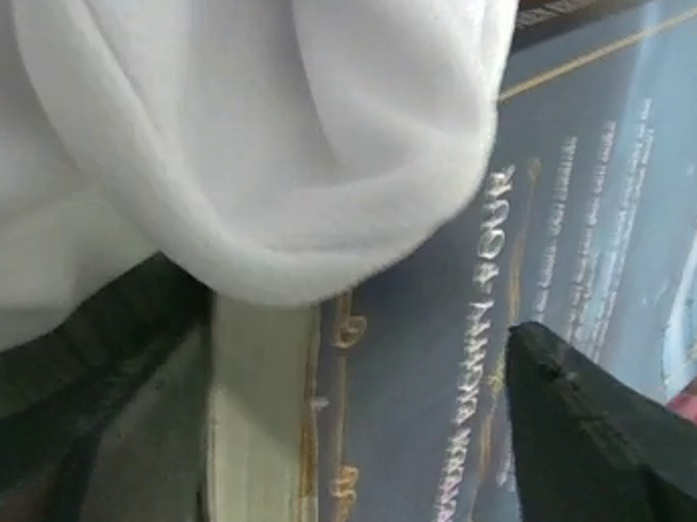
The z-distance from the camera to the surface at x=539, y=71 is 14 centimeters.
In this image, the depth of the surface at x=580, y=508 is roughly 10 centimeters.
Between the surface at x=677, y=140 and the surface at x=446, y=472, the one more in the foreground is the surface at x=446, y=472.
The surface at x=327, y=73 lies at roughly 10 centimeters from the camera.
The distance between the lens and the surface at x=355, y=474 is 15 centimeters.
The surface at x=635, y=409 lies at roughly 10 centimeters from the camera.
The straight-line distance between the surface at x=635, y=409 and the surface at x=539, y=71 is 6 centimeters.
